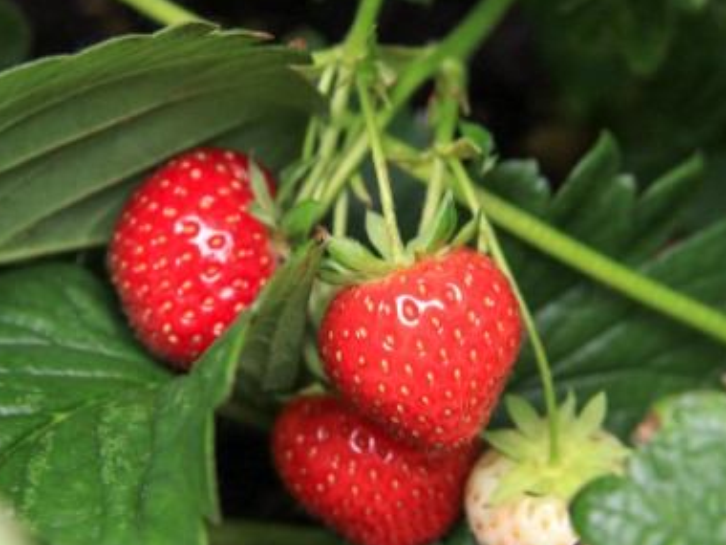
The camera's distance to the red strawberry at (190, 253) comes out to 29.8 centimetres.
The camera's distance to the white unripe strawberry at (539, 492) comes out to 30.1 centimetres.
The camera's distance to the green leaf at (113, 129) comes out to 30.6 centimetres.
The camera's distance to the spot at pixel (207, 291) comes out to 29.8 centimetres.
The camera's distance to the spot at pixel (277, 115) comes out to 31.8 centimetres.
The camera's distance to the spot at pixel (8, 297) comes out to 31.2 centimetres.
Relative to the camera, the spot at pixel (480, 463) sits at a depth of 31.2 centimetres.
